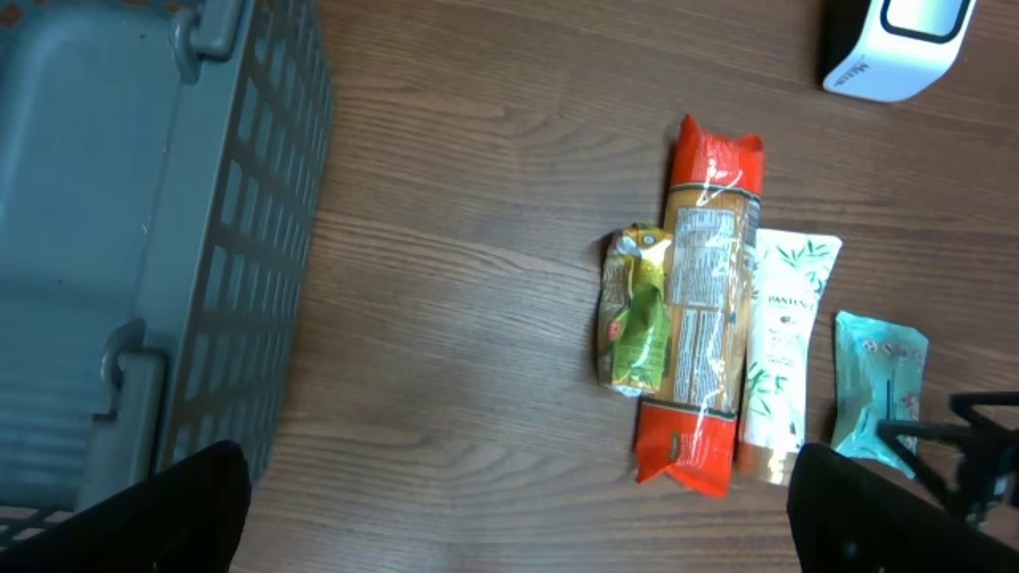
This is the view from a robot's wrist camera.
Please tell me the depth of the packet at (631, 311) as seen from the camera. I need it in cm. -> About 39.7 cm.
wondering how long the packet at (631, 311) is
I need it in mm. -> Roughly 128 mm.
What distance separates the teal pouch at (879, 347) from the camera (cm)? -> Roughly 44.1 cm.
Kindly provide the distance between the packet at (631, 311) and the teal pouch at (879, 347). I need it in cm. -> It's about 23.2 cm.
